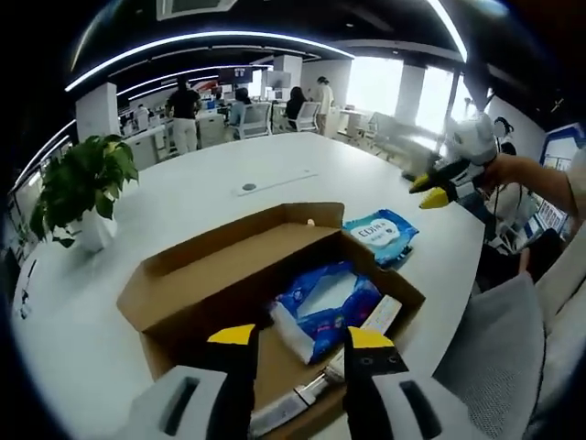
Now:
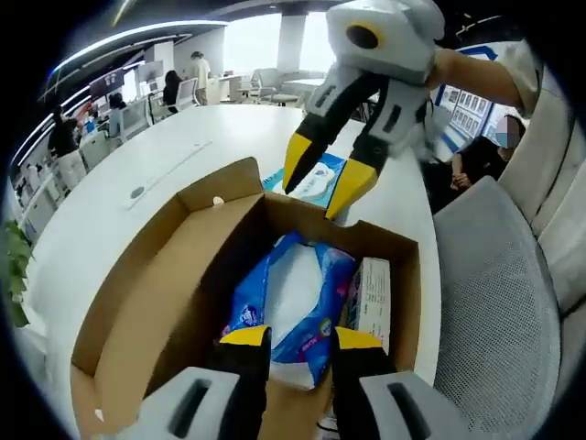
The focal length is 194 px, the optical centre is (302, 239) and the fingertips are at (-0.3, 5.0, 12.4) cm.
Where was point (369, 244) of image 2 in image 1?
[393, 287]
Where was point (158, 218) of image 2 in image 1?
[264, 215]
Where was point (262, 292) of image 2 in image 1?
[313, 285]
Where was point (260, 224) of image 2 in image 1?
[331, 247]
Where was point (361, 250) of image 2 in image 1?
[387, 290]
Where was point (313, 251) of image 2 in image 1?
[355, 278]
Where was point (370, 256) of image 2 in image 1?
[390, 295]
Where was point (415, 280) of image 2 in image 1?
[410, 319]
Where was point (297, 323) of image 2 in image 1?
[323, 309]
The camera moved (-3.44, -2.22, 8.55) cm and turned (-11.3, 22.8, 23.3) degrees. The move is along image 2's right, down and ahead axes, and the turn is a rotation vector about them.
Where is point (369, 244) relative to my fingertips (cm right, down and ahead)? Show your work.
Same point in image 1: (393, 287)
Lens distortion: too large to triangulate
Depth ≈ 17.6 cm
Right of the camera ≈ 6.4 cm
Down from the camera ≈ 0.5 cm
From the fingertips = (right, down, depth) − fingertips = (6.4, 0.5, 17.6) − (-0.3, 5.0, 12.4) = (6.7, -4.5, 5.2) cm
If I closed now, would that point be between the fingertips? no
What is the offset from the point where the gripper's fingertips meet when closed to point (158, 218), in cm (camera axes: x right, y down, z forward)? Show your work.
Same point in image 1: (264, 215)
Lens distortion: too large to triangulate
Depth ≈ 20.9 cm
Right of the camera ≈ -19.5 cm
Down from the camera ≈ -2.8 cm
From the fingertips = (right, down, depth) − fingertips = (-19.5, -2.8, 20.9) − (-0.3, 5.0, 12.4) = (-19.2, -7.8, 8.5) cm
If I closed now, would that point be between the fingertips? no
